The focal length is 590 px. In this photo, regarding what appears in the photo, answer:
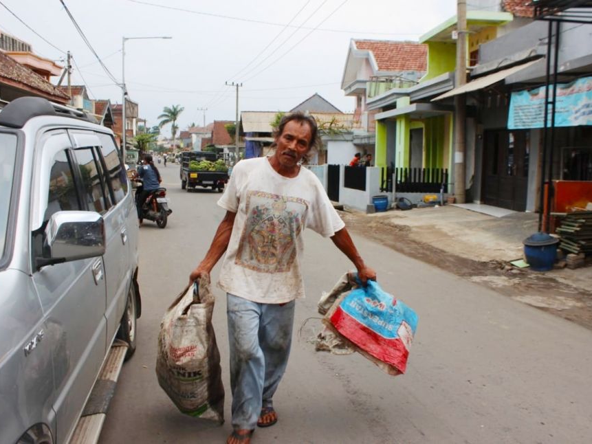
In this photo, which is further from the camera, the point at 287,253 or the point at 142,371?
the point at 142,371

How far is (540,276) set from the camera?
8683 millimetres

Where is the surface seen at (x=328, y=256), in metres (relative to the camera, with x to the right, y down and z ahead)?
(0.53, 0.57, 9.77)

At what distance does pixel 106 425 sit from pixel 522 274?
6.99 meters

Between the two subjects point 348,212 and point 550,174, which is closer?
point 550,174

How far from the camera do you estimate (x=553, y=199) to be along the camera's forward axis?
387 inches

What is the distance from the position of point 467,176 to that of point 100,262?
52.6 feet

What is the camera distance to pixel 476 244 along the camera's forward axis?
37.5ft

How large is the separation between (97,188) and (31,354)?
2.11 m

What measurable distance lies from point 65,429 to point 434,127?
20327 mm

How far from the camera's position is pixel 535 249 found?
8.92 metres

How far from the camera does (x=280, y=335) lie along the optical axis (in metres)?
3.46

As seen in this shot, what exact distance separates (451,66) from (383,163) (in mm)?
5077

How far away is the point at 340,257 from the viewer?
9678 mm

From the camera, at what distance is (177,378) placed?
3.27 metres

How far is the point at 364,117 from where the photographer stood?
102ft

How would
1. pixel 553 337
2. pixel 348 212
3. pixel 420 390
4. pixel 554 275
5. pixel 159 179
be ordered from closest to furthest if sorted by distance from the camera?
pixel 420 390 < pixel 553 337 < pixel 554 275 < pixel 159 179 < pixel 348 212

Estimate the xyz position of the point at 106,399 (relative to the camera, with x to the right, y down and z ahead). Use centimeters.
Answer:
(-102, 95, 319)

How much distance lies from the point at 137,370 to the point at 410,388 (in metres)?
2.06

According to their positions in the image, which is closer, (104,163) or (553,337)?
(104,163)

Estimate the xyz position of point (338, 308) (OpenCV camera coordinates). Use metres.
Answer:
(0.26, 0.52, 3.57)

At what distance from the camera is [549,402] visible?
13.1 feet

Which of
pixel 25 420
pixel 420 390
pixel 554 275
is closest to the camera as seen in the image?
pixel 25 420
